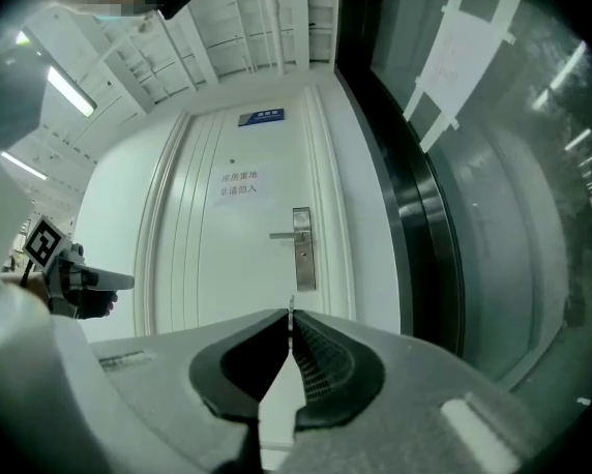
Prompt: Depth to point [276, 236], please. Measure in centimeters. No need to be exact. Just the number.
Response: 55

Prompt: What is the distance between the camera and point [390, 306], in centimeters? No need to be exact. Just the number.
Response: 48

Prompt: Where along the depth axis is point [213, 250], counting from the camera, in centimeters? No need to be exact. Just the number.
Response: 63

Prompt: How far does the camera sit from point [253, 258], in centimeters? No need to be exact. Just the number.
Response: 60

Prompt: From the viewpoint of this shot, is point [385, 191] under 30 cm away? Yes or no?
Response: No.

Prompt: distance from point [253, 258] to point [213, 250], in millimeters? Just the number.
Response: 187

